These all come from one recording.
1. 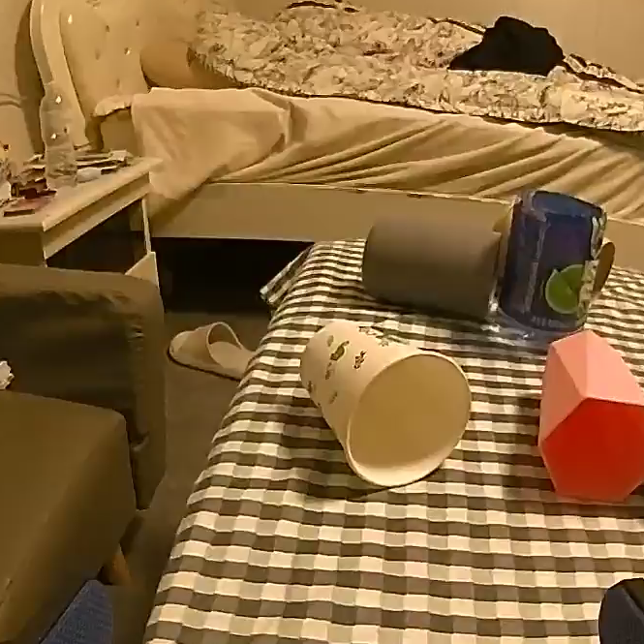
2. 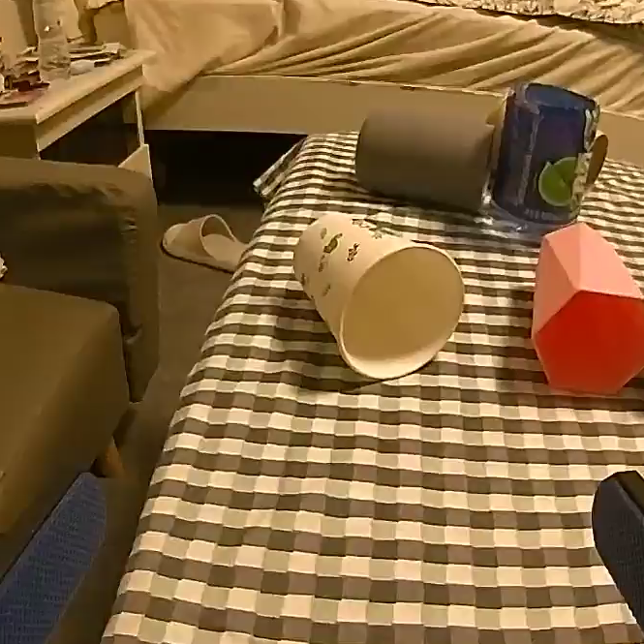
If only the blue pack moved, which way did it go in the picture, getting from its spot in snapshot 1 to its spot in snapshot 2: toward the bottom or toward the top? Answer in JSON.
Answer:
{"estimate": "toward the top"}
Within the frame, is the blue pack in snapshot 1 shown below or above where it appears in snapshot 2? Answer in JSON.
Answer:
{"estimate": "below"}
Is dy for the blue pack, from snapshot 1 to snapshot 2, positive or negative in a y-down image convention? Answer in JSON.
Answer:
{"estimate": "negative"}
